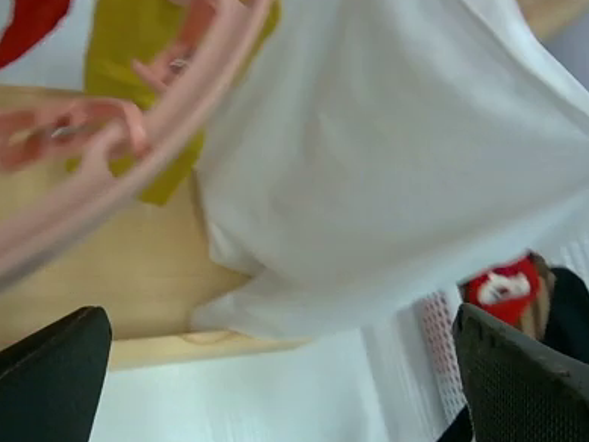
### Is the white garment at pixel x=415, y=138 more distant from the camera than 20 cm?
yes

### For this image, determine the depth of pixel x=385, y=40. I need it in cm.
31.8 cm

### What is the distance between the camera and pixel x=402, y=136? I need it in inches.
13.3 in

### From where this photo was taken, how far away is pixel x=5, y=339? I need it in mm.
454 mm

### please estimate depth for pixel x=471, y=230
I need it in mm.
314 mm

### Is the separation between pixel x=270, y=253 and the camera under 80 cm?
yes

